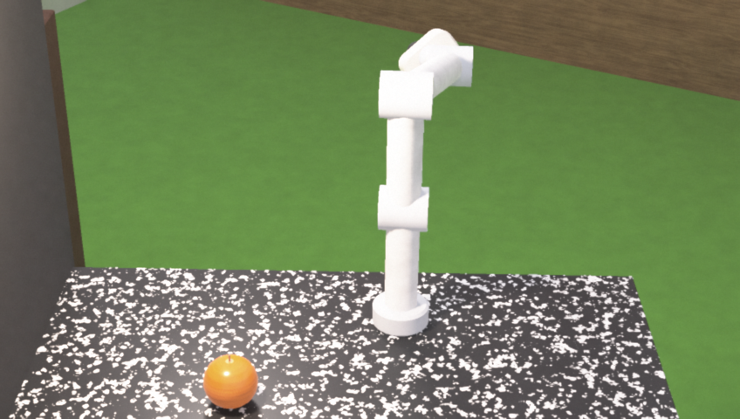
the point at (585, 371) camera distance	1.75 m
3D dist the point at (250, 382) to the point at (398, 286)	0.28 m
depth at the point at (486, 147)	4.17 m
